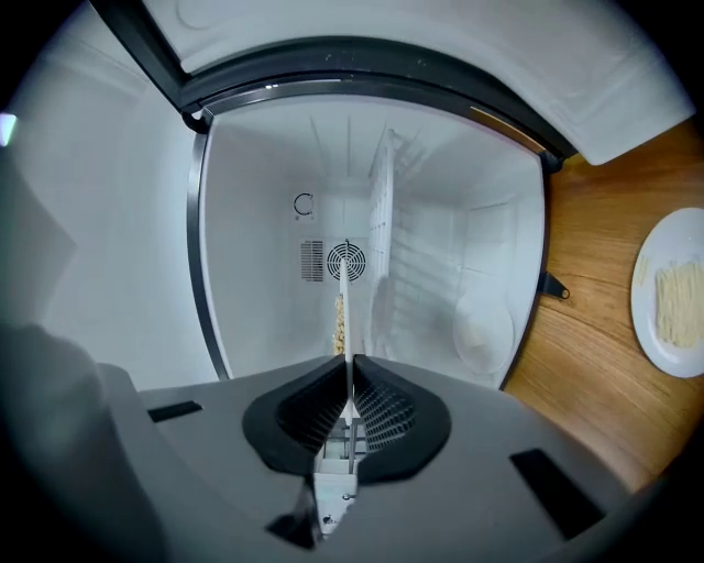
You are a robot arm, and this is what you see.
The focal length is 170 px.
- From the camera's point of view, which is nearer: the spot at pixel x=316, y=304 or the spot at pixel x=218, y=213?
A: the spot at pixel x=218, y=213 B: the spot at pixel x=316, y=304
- A
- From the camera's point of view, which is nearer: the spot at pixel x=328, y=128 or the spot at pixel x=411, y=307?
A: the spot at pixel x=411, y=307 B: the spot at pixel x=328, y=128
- B
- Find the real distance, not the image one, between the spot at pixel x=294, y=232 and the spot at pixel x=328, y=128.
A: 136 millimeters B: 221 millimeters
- B
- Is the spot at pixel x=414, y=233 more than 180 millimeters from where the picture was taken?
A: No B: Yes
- B
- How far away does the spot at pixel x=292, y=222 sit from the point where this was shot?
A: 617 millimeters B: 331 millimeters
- B
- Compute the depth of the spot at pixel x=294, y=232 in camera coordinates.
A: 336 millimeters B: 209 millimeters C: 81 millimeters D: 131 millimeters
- A
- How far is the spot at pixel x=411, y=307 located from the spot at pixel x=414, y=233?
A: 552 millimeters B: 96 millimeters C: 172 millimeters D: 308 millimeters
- C
